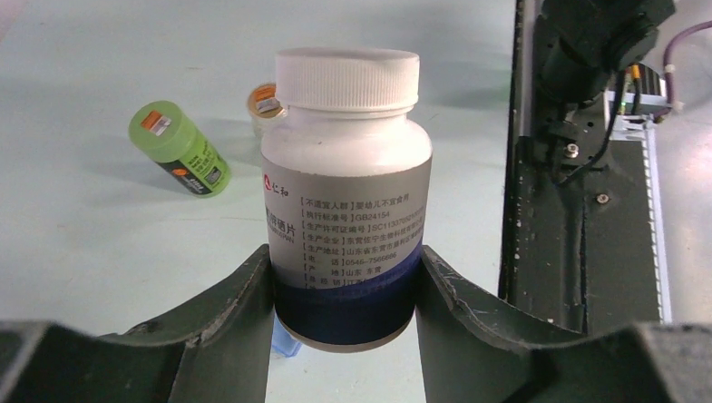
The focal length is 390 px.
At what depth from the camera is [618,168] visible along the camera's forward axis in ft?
1.246

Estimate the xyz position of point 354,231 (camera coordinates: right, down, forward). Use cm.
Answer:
(0.0, 0.8, 10.2)

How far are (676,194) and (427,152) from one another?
386 mm

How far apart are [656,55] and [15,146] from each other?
2.509 ft

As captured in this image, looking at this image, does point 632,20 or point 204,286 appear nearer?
point 632,20

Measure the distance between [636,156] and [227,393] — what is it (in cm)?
43.6

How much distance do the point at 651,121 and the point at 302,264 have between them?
0.443 meters

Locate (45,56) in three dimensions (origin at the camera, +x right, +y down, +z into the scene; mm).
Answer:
(-434, -202, 541)

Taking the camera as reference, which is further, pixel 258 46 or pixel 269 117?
pixel 258 46

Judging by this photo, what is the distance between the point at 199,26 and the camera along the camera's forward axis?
0.526 m

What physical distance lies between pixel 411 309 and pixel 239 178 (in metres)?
0.338

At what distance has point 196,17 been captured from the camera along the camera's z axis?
53.4 cm

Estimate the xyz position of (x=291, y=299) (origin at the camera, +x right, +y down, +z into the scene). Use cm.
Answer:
(-1.9, 2.9, 11.7)

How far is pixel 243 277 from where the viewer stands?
10.7cm

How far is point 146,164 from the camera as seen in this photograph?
447 mm

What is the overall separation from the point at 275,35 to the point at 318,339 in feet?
1.548

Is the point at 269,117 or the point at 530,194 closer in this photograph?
the point at 269,117

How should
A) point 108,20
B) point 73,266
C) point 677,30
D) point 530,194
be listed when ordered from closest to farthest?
point 530,194, point 73,266, point 677,30, point 108,20

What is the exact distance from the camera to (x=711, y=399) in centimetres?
3.2

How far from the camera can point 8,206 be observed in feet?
1.469

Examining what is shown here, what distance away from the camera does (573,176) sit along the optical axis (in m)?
0.363

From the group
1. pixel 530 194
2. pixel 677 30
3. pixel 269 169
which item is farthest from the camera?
pixel 677 30

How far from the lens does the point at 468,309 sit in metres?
0.087
